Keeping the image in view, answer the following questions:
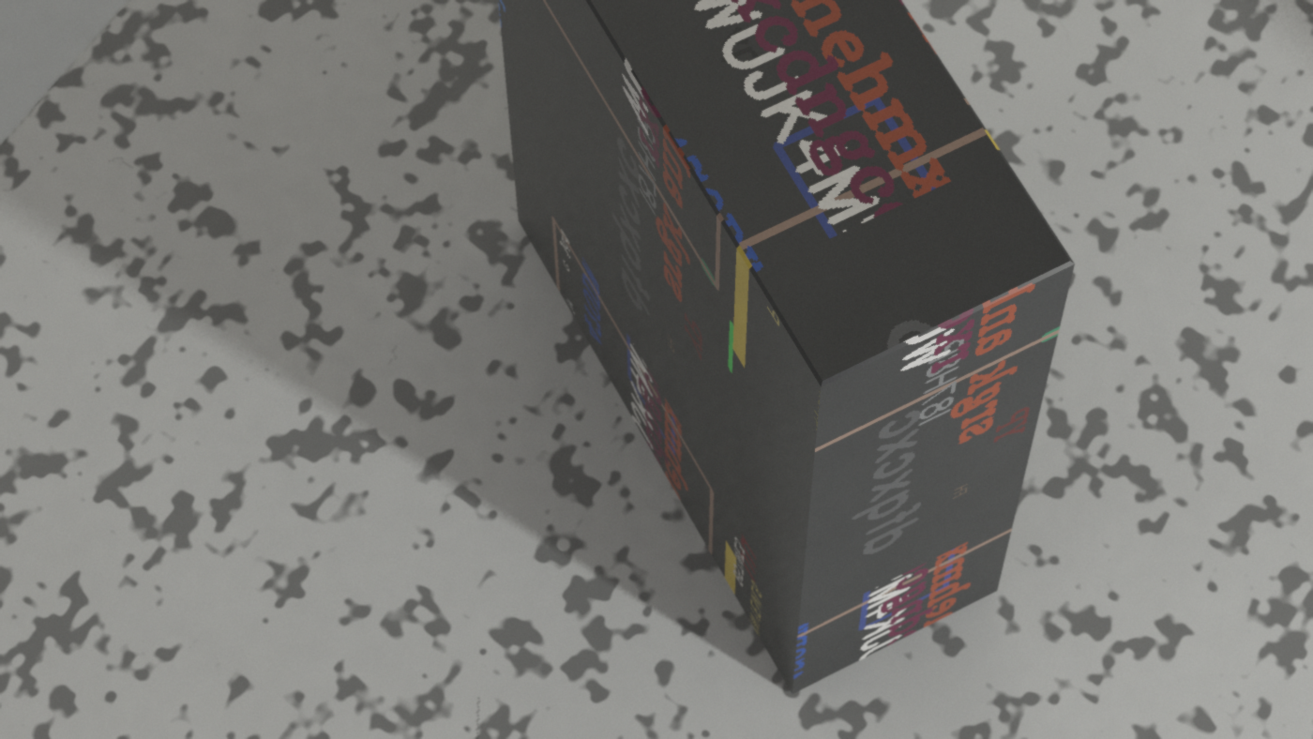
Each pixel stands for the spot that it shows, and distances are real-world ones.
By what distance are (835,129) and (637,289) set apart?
116 mm

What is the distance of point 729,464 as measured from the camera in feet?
2.714

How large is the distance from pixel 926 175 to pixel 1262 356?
228mm

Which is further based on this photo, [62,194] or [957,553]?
[62,194]

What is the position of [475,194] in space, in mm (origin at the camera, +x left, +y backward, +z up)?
(52, -948, 50)

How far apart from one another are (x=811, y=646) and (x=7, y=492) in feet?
0.750

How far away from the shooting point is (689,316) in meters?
0.795

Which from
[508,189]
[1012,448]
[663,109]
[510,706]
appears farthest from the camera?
[508,189]

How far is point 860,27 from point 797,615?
16.4cm

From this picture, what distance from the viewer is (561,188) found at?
0.868m

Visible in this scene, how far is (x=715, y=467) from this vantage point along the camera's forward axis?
2.770 ft

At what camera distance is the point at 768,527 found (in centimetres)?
81.7

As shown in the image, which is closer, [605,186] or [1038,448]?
[605,186]

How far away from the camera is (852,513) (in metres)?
0.785

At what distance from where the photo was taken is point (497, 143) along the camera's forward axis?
955mm

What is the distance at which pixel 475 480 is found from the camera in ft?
2.984

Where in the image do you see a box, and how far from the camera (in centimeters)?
(796, 294), 71.7 centimeters

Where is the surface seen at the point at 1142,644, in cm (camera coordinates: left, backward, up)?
(-13.1, -88.8, -7.4)
